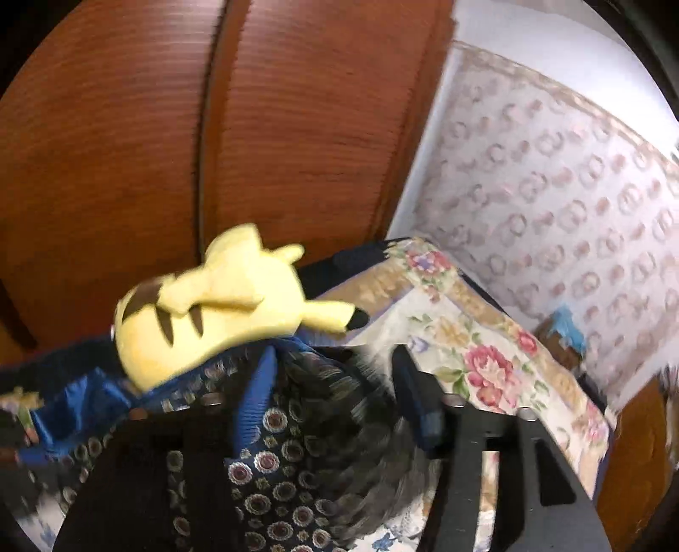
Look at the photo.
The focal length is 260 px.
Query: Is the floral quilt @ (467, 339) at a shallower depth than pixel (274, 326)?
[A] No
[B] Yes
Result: [A] No
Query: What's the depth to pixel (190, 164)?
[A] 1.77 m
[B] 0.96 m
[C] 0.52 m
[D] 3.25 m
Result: [C] 0.52 m
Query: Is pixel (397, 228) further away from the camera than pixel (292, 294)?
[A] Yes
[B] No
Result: [A] Yes
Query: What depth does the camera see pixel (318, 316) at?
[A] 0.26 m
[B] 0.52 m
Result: [B] 0.52 m
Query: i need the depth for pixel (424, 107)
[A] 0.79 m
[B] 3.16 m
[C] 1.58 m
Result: [A] 0.79 m
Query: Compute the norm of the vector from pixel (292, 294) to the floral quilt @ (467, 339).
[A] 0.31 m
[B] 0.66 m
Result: [B] 0.66 m
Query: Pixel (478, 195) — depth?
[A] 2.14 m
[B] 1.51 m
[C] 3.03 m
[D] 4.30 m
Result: [B] 1.51 m
